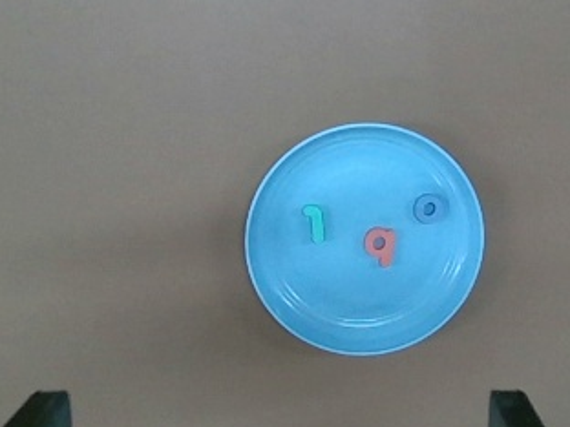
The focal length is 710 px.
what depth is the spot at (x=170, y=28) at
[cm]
57.0 centimetres
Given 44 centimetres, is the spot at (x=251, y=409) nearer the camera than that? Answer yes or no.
no
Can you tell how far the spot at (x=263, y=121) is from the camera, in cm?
58.8 centimetres
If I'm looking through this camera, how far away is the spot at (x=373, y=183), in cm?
59.6 centimetres
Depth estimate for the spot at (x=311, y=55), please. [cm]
57.5 centimetres
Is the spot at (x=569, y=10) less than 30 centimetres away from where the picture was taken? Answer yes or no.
no
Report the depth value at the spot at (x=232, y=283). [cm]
62.0 centimetres
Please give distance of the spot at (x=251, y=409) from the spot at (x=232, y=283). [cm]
11.7 centimetres
